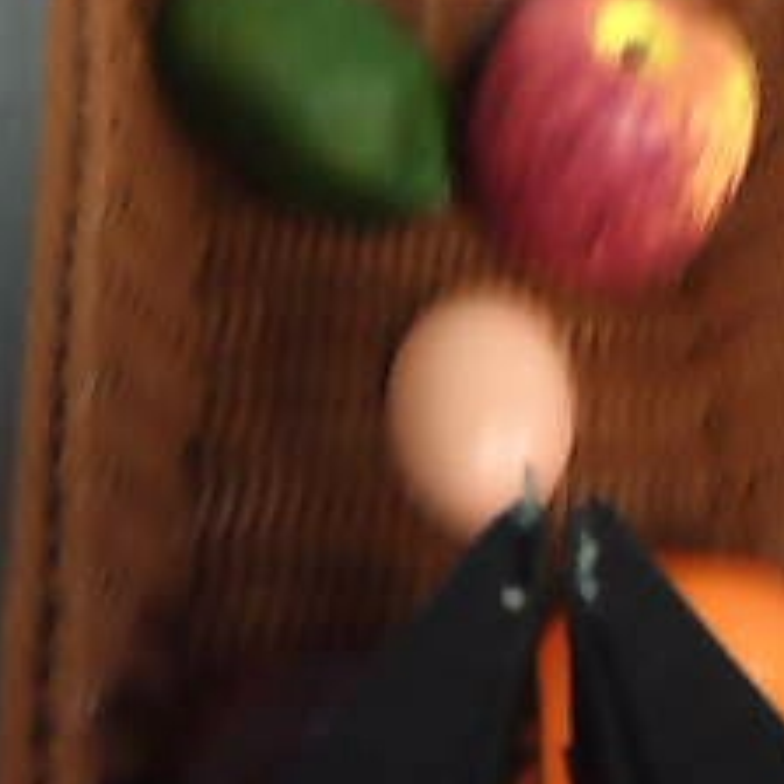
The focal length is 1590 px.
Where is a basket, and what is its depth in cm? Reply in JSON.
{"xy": [218, 523], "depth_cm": 35.7}
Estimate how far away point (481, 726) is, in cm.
9.1
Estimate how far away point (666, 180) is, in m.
0.371
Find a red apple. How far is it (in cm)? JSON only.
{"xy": [614, 113], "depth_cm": 36.5}
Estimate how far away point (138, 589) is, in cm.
32.5
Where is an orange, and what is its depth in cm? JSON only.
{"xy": [771, 621], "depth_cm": 31.7}
